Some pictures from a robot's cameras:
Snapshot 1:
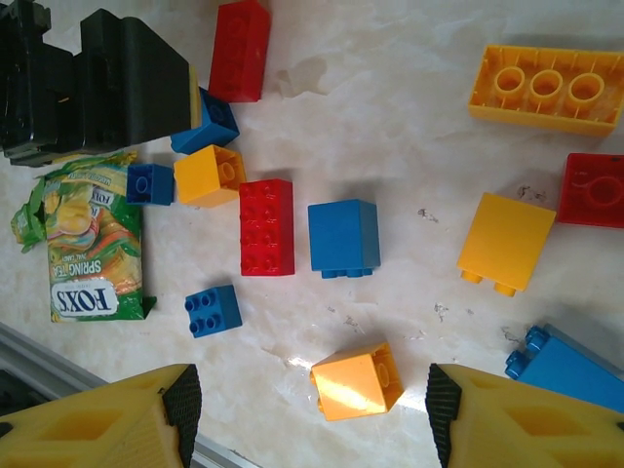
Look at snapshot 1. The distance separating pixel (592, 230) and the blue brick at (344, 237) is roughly 4.8 inches.
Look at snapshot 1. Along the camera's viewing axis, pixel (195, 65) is 12.3 inches out.
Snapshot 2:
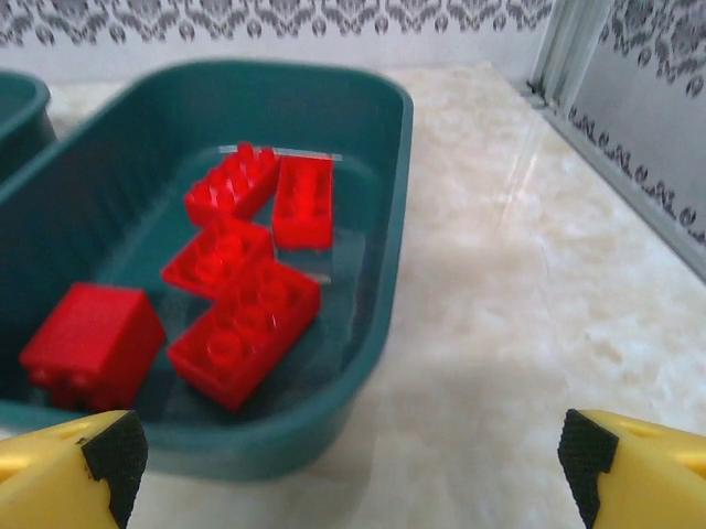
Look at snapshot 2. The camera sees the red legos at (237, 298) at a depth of 7.7 inches.
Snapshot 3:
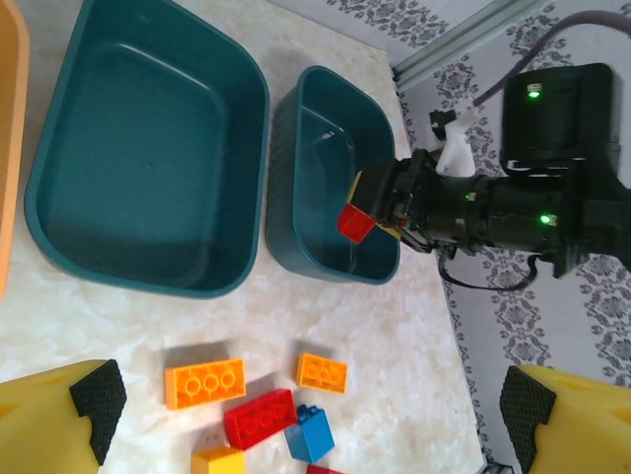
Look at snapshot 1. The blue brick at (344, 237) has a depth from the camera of 8.4 inches.
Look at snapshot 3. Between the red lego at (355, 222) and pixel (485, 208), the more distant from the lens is the red lego at (355, 222).
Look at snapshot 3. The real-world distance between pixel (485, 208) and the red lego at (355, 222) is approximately 5.4 inches.
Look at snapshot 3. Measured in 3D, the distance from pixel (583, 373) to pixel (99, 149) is 27.2 inches.
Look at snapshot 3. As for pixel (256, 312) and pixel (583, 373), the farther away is pixel (583, 373).
